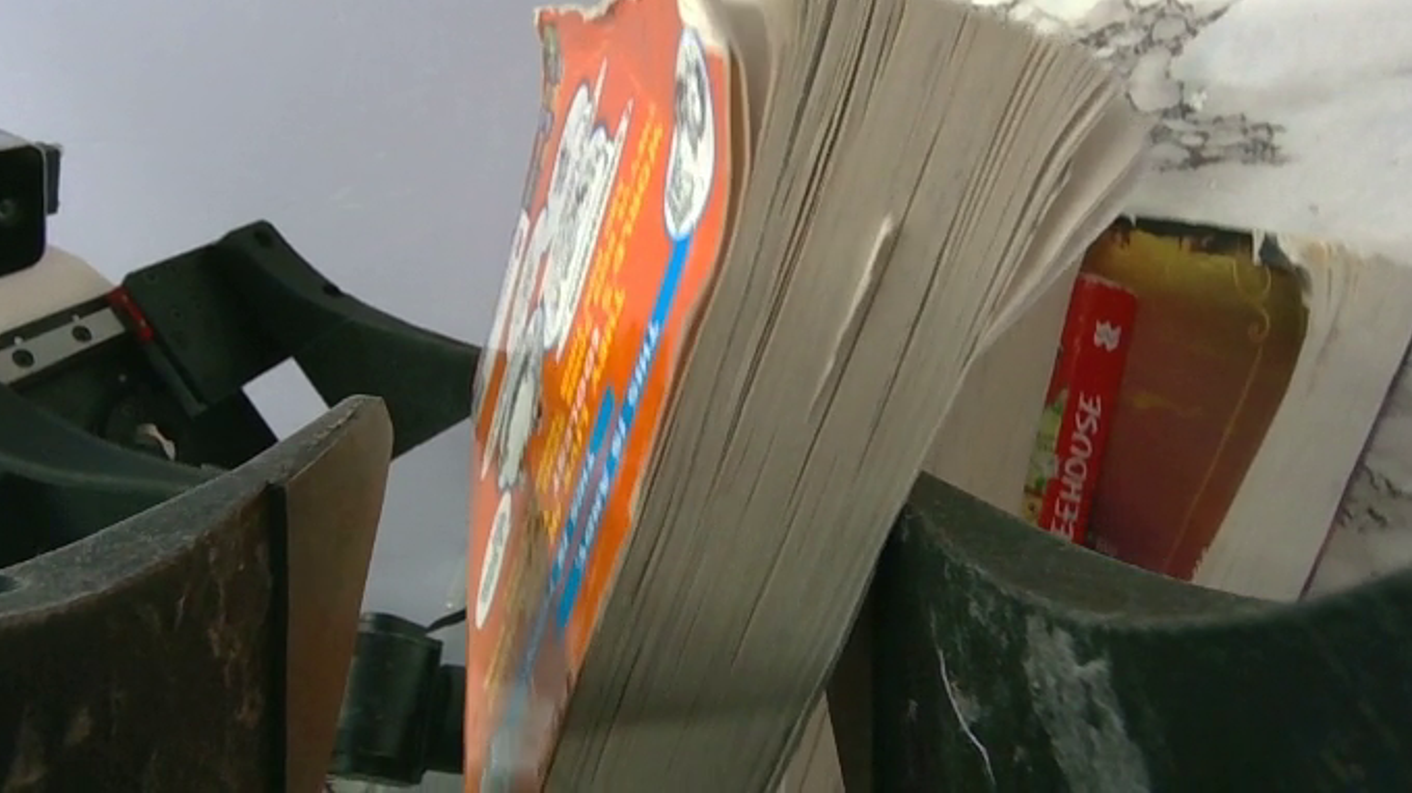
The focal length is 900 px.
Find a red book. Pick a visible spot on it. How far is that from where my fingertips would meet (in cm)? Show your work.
Where the fingertips would meet: at (579, 412), depth ≈ 14.9 cm
Red book: at (1101, 306), depth ≈ 22.4 cm
Ahead = object depth - fingertip depth = 22.4 - 14.9 = 7.5 cm
Right of the fingertips ≈ 12.7 cm
Down from the fingertips ≈ -1.7 cm
Total distance = sqrt(ahead^2 + right^2 + down^2) = sqrt(7.5^2 + 12.7^2 + (-1.7)^2) = 14.8 cm
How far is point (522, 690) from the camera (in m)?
0.124
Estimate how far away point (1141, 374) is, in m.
0.219
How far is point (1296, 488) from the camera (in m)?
0.191
